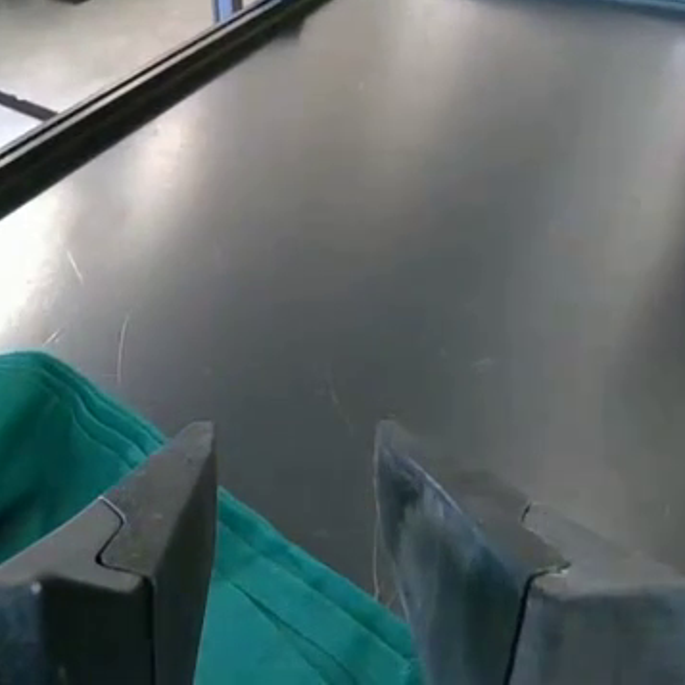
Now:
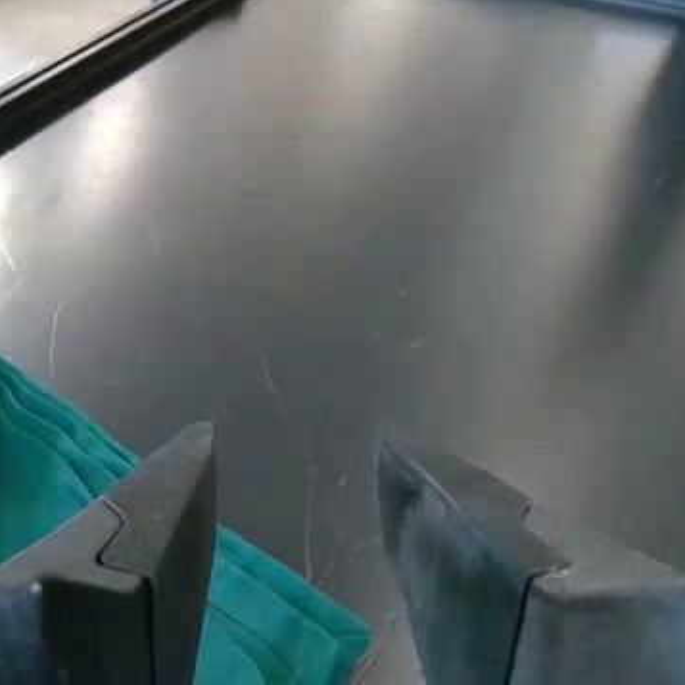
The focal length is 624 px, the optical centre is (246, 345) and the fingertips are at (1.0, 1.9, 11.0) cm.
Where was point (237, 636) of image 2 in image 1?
[305, 652]
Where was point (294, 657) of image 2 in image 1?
[363, 675]
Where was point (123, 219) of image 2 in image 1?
[185, 234]
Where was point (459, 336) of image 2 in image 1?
[525, 349]
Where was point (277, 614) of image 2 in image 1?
[346, 632]
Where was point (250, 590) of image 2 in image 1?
[318, 606]
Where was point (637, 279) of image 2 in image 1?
out of view
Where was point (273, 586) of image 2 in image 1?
[342, 604]
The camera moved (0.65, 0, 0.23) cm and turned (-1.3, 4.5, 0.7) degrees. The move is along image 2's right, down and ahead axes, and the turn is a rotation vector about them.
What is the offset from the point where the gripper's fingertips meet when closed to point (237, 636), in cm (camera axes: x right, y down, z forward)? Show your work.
Match in image 1: (305, 652)
Lens distortion: small
Corrected for the turn = (305, 652) rotated by (1.3, -4.5, -0.7) degrees = (259, 633)
Disparity in x = 259 - 237 = 22 px
Pixels from centre = 259 - 246 = 13 px
Depth = (focal length * move right - pixels from centre * move ahead) / disparity = (624 * 0.65 - 13 * 0.23) / 22 = (405.6 - 2.99) / 22 = 402.61 / 22 = 18.3 cm
Right of the camera = (x - centre x) * depth / focal length = (237 - 246) * 18.3 / 624 = -0.3 cm
Down from the camera = (y - centre y) * depth / focal length = (636 - 345) * 18.3 / 624 = 8.5 cm
From the fingertips = (right, down, depth) - fingertips = (-0.3, 8.5, 18.3) - (1.0, 1.9, 11.0) = (-1.3, 6.6, 7.3) cm
Would closing now pinch that exact spot? no
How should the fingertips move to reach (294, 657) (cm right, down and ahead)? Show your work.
Match in image 1: (363, 675)
Lens distortion: small
Corrected for the turn = (363, 675) rotated by (1.3, -4.5, -0.7) degrees = (316, 652)
Disparity in x = 316 - 294 = 22 px
Pixels from centre = 316 - 246 = 70 px
Depth = (focal length * move right - pixels from centre * move ahead) / disparity = (624 * 0.65 - 70 * 0.23) / 22 = (405.6 - 16.1) / 22 = 389.5 / 22 = 17.7 cm
Right of the camera = (x - centre x) * depth / focal length = (294 - 246) * 17.7 / 624 = 1.4 cm
Down from the camera = (y - centre y) * depth / focal length = (657 - 345) * 17.7 / 624 = 8.8 cm
From the fingertips = (right, down, depth) - fingertips = (1.4, 8.8, 17.7) - (1.0, 1.9, 11.0) = (0.4, 6.9, 6.7) cm
Would closing now pinch that exact spot? no
